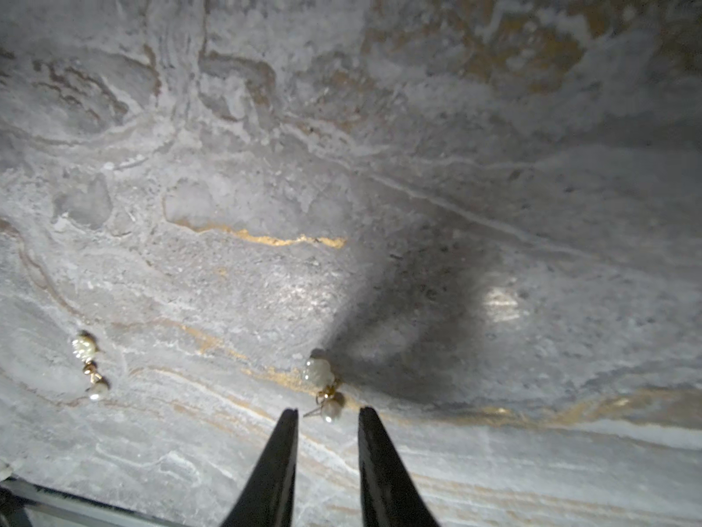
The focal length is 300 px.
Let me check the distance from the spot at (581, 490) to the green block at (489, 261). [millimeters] I don't see a green block.
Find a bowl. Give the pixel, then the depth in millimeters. I don't see any bowl in this image.
